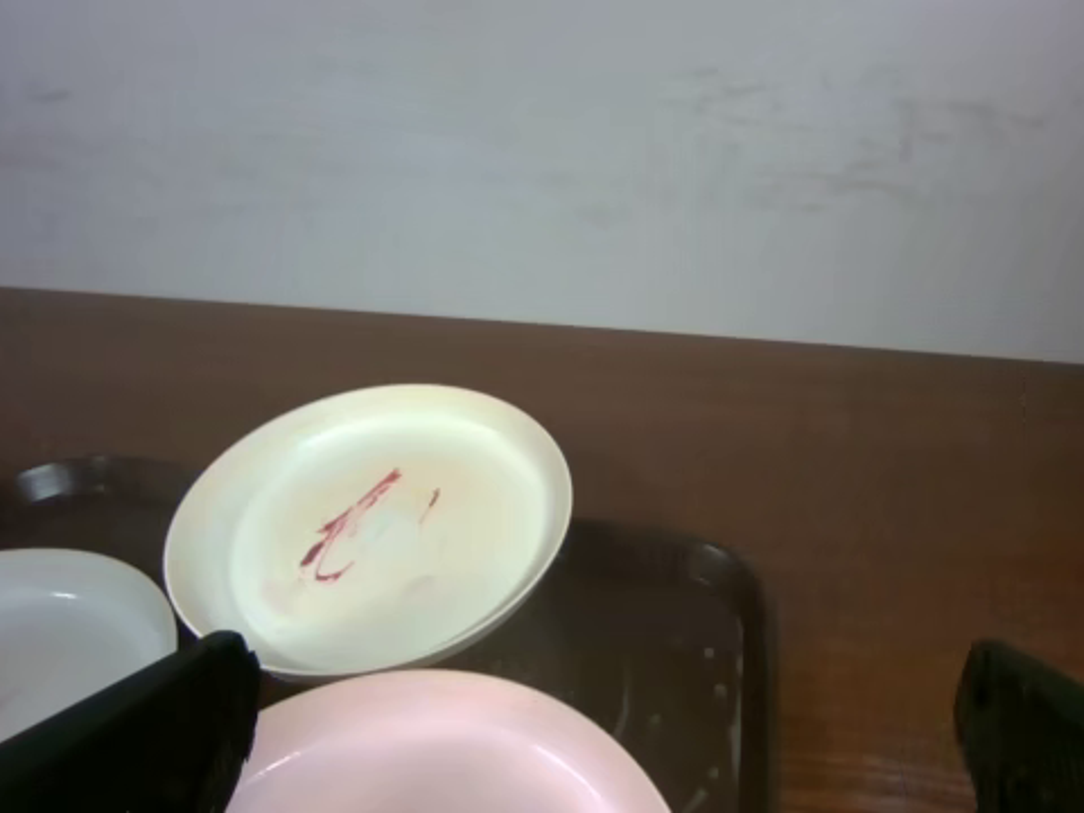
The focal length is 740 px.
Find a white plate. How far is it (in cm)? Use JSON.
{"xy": [369, 525], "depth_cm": 36.5}
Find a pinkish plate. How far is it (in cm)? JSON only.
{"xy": [452, 746], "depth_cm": 26.3}
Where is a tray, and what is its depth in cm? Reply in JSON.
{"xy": [676, 633], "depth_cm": 32.7}
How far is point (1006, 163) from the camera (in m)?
0.544
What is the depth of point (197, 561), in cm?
33.2
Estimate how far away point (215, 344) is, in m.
0.588
